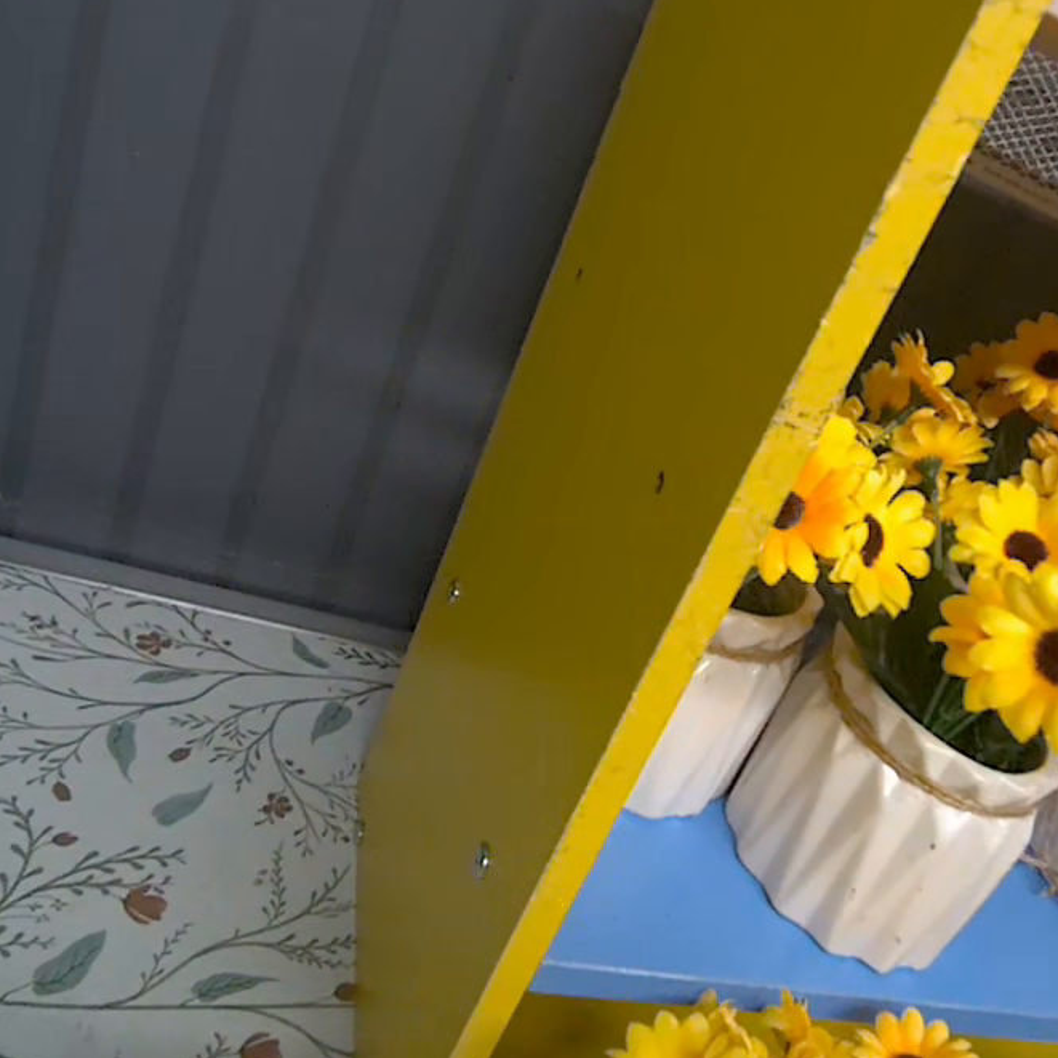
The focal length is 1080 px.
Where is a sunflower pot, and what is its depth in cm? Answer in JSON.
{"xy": [879, 826], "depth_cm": 33.3}
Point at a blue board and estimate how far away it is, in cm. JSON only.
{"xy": [676, 927], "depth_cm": 33.3}
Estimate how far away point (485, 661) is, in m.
0.372
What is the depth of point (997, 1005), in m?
0.368
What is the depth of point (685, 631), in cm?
24.8
